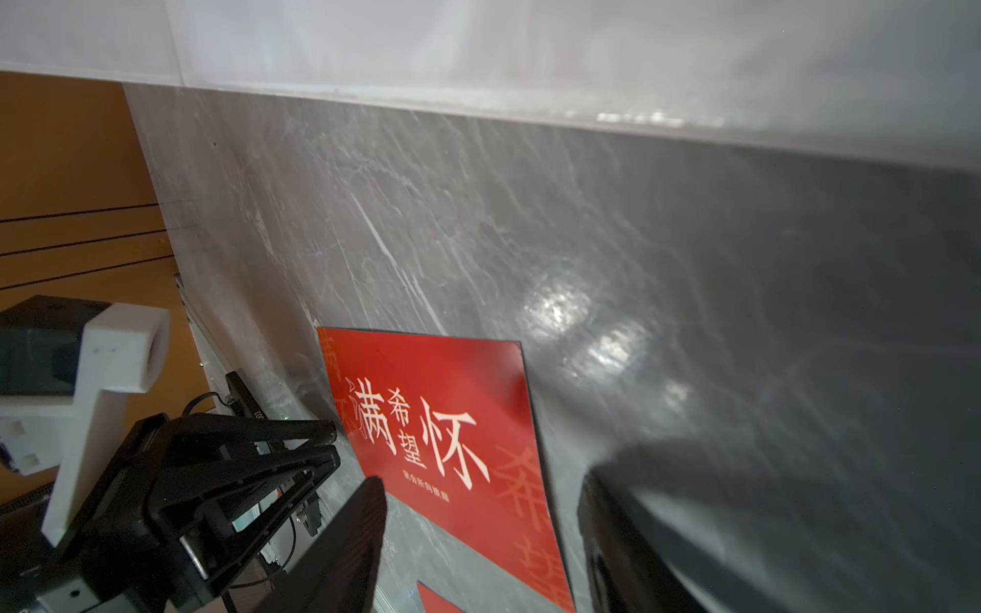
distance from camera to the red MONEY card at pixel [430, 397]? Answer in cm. 13.7 centimeters
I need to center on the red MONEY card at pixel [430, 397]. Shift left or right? Left
